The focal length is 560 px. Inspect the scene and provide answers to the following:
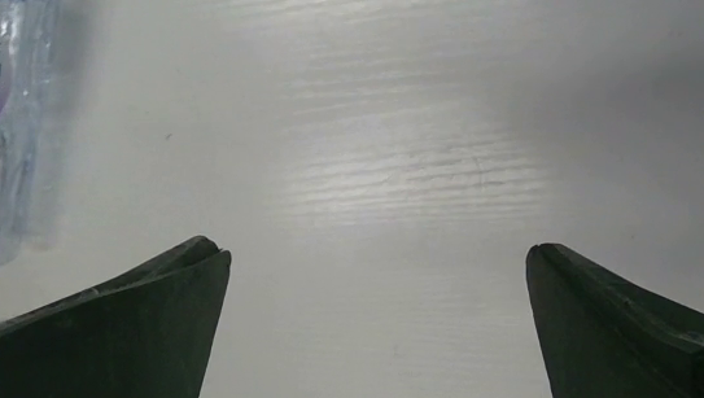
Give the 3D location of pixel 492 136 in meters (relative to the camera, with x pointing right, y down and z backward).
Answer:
(0.057, -0.025, -0.224)

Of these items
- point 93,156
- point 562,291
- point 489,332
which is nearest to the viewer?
point 562,291

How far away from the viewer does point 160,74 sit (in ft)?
0.86

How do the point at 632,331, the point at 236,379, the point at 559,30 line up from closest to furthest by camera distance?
the point at 632,331 < the point at 559,30 < the point at 236,379

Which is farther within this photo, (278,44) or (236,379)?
(236,379)

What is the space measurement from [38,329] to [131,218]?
22.3 cm

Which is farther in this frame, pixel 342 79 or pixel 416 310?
pixel 416 310

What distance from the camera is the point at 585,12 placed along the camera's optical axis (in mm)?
196

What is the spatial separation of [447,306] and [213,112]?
141mm

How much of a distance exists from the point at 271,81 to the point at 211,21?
37 mm

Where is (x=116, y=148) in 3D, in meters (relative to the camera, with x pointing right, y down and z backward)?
(-0.118, -0.026, -0.287)

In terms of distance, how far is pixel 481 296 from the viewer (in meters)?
0.25

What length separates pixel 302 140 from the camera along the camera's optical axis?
252 mm

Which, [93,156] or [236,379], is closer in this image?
[93,156]

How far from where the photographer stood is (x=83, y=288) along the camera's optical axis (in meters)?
0.33

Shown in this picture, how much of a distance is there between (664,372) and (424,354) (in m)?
0.20

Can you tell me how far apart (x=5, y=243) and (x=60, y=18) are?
0.12 m

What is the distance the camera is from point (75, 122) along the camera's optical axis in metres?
0.29

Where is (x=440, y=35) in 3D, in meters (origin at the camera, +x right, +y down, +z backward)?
(0.035, -0.064, -0.216)

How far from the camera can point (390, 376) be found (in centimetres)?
28.5

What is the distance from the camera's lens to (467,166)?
23.2 centimetres

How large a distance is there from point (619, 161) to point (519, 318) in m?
0.08

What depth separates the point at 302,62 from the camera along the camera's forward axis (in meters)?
0.24
